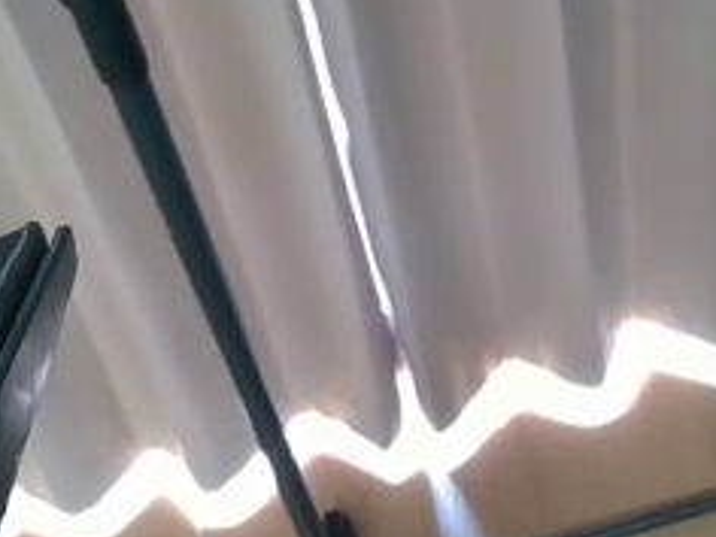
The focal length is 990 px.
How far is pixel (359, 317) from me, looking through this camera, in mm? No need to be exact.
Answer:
About 942 millimetres from the camera.
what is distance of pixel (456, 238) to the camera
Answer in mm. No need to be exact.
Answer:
Close to 910 millimetres.
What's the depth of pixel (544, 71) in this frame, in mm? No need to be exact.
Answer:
Estimated at 796 millimetres.
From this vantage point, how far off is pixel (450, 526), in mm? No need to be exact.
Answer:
It's roughly 1108 millimetres from the lens.
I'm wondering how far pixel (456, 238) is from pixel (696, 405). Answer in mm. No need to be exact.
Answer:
I'd say 432 millimetres.
